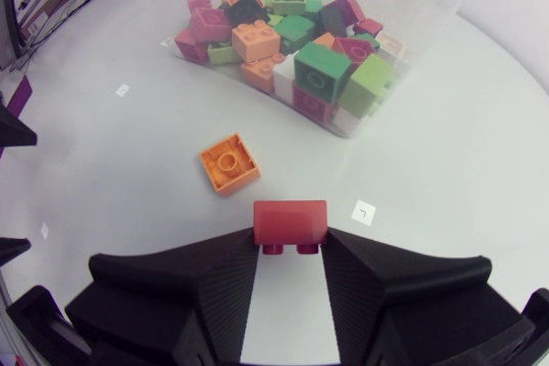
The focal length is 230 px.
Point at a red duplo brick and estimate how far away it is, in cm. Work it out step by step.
Position in the image: (290, 224)
Endpoints: (253, 227), (326, 227)
Size in pixels = 326 - 253 = 73 px
True size: about 3.0 cm
Distance = focal length * true size / size in pixels = 230 * 3.0 / 73 = 9.5 cm
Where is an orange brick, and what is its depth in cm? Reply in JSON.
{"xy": [230, 164], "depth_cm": 15.8}
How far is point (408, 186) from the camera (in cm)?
17.2
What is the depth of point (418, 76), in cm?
21.5
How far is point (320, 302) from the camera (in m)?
0.141
